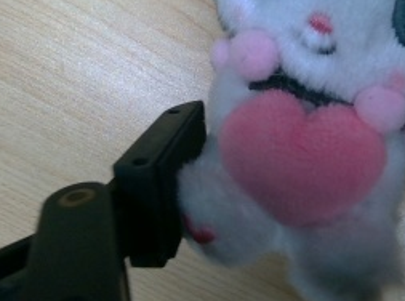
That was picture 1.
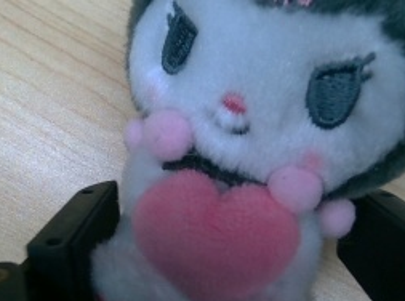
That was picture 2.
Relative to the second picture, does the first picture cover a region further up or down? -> down
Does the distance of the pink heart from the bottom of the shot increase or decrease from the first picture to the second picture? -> decrease
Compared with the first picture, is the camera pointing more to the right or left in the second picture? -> right
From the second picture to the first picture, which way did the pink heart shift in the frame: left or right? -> right
